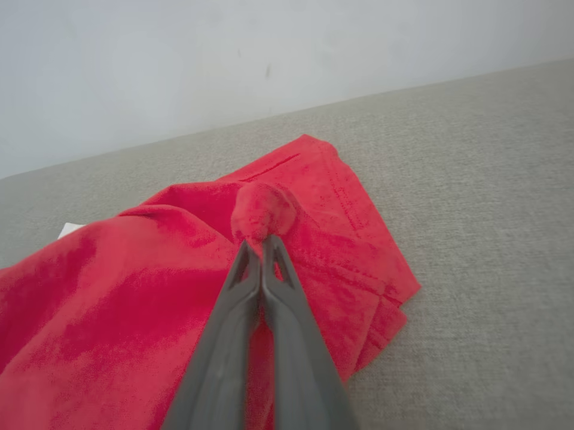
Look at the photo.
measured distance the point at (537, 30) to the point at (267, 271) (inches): 21
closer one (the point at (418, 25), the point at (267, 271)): point at (267, 271)
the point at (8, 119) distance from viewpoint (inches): 22
